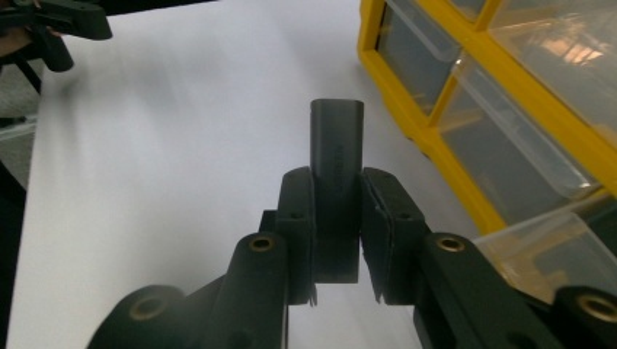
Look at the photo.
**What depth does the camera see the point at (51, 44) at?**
30 centimeters

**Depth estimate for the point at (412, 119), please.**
29 centimeters

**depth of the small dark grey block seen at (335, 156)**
9 centimeters

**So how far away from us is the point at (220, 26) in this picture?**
41 centimeters

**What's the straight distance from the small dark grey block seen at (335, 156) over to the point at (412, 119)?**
22 centimeters

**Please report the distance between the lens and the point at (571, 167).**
17 centimeters

